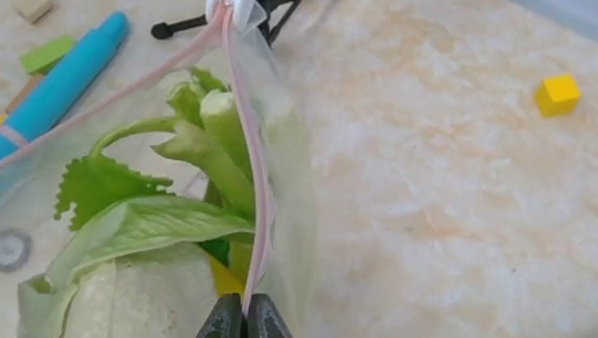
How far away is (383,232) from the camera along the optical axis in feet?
1.603

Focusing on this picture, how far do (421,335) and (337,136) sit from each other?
19.1 cm

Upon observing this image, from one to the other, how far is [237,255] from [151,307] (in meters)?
0.034

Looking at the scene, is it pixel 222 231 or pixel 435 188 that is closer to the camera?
pixel 222 231

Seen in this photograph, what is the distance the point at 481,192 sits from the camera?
1.656 ft

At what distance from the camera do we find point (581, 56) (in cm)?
57.1

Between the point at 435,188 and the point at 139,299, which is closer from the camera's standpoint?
the point at 139,299

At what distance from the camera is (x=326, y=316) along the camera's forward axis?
0.455 m

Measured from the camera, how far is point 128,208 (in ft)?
0.574

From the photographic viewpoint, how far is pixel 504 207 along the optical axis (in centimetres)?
49.7

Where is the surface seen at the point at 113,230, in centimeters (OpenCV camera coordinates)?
(-5.5, 1.8, 17.1)

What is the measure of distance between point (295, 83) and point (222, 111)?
16.07 inches

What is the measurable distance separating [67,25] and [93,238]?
51.2 cm

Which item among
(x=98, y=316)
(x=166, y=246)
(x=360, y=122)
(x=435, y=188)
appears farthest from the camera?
(x=360, y=122)

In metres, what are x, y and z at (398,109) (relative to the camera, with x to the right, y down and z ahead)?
(0.089, -0.053, 0.549)

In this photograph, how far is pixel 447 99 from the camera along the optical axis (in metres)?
0.552

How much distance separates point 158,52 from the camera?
0.593 metres

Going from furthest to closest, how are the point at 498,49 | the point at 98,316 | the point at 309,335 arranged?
1. the point at 498,49
2. the point at 309,335
3. the point at 98,316

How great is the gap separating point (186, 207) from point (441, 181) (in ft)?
1.201

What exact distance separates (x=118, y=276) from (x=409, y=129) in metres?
0.407

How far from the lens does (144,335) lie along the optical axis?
0.515ft

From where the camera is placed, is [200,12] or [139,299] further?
[200,12]

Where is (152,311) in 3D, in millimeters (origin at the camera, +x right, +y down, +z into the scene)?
(-42, 41, 162)
